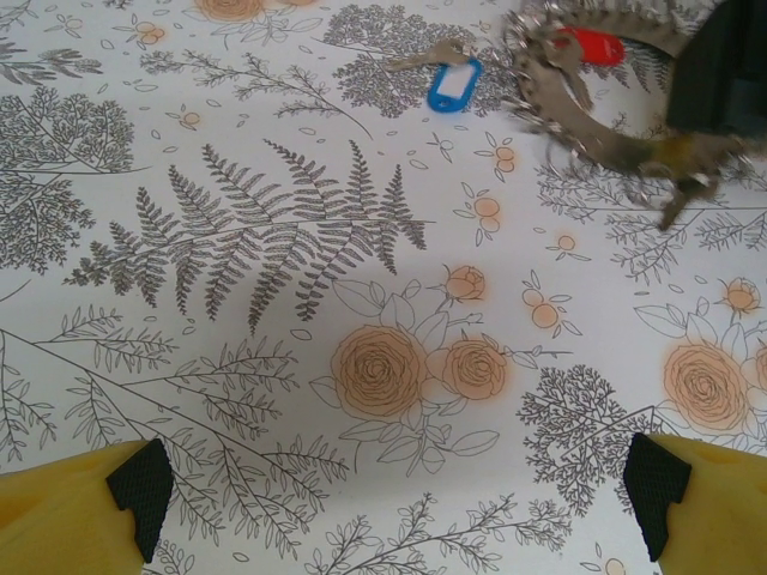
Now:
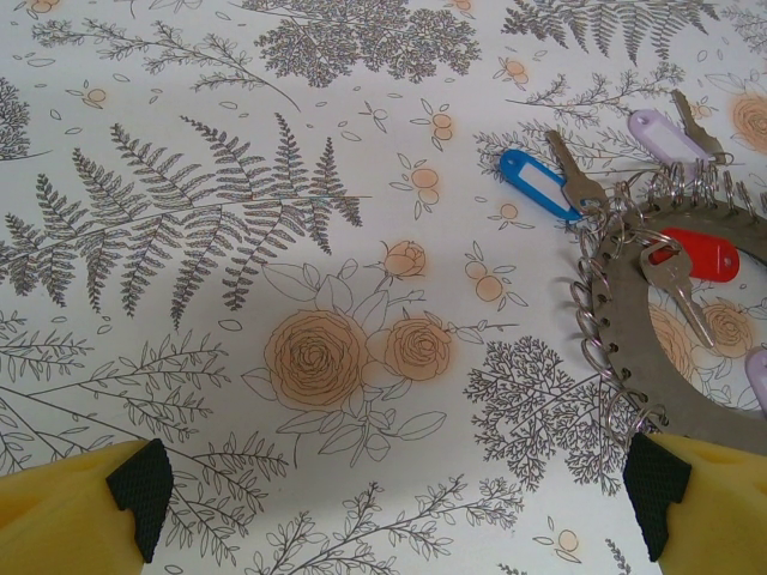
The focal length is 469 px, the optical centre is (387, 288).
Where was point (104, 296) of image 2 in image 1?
[190, 300]
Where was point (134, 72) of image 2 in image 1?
[225, 98]
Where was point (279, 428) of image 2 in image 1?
[342, 434]
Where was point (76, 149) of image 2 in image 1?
[171, 165]
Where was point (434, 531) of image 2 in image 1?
[483, 546]
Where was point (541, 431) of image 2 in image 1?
[591, 458]
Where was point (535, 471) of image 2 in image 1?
[584, 497]
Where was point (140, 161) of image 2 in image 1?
[227, 178]
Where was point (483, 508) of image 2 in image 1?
[532, 528]
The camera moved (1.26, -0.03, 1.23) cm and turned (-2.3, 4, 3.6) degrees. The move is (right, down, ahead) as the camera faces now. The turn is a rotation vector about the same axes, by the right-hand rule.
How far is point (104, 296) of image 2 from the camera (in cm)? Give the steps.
Same point in image 1: (190, 300)
Lens distortion: small
Without the rotation = (190, 300) rotated by (2.3, -4, -3.6) degrees = (151, 295)
Parallax in x = 151 - 104 = 47 px
Pixels from centre = 151 - 387 = -236 px
Depth = (focal length × move right - pixels from centre × move ahead) / parallax = (469 × 1.26 - (-236) × 1.23) / 47 = (590.94 - (-290.28)) / 47 = 881.22 / 47 = 18.7 cm
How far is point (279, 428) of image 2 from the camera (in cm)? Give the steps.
Same point in image 1: (342, 434)
Lens distortion: small
Without the rotation = (342, 434) rotated by (2.3, -4, -3.6) degrees = (318, 418)
Parallax in x = 318 - 279 = 39 px
Pixels from centre = 318 - 387 = -69 px
Depth = (focal length × move right - pixels from centre × move ahead) / parallax = (469 × 1.26 - (-69) × 1.23) / 39 = (590.94 - (-84.87)) / 39 = 675.81 / 39 = 17.3 cm
